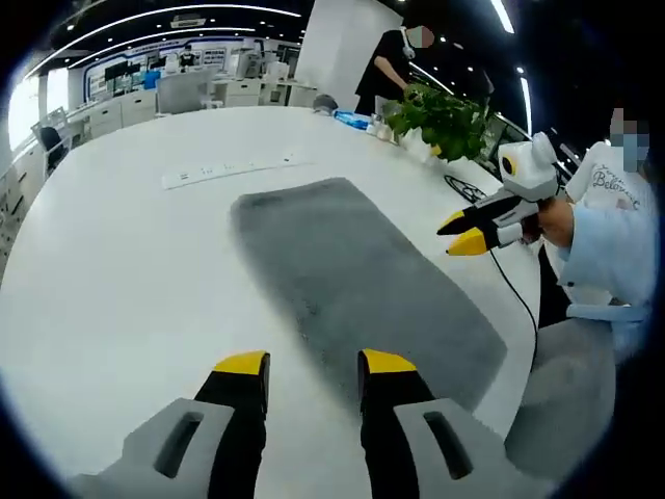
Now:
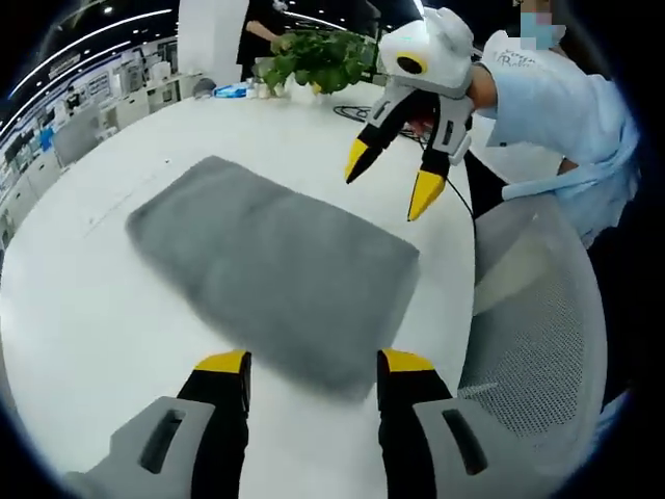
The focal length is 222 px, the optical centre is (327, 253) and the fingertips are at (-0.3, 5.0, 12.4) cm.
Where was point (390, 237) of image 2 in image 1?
[488, 326]
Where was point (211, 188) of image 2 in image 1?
[342, 212]
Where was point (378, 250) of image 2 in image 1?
[476, 333]
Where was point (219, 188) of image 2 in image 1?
[350, 216]
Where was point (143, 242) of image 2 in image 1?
[250, 235]
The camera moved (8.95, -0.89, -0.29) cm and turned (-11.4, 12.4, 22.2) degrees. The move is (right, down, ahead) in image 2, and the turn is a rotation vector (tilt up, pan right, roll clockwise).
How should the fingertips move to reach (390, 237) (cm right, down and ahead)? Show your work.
Match in image 1: (488, 326)
Lens distortion: too large to triangulate
Estimated depth ≈ 26.9 cm
Right of the camera ≈ 7.9 cm
Down from the camera ≈ -2.0 cm
From the fingertips = (right, down, depth) − fingertips = (7.9, -2.0, 26.9) − (-0.3, 5.0, 12.4) = (8.2, -7.0, 14.5) cm
Between the fingers? no
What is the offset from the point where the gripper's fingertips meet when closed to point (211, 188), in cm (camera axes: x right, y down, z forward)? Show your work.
Match in image 1: (342, 212)
Lens distortion: too large to triangulate
Estimated depth ≈ 27.2 cm
Right of the camera ≈ -16.3 cm
Down from the camera ≈ -9.2 cm
From the fingertips = (right, down, depth) − fingertips = (-16.3, -9.2, 27.2) − (-0.3, 5.0, 12.4) = (-16.0, -14.2, 14.8) cm
Between the fingers? no
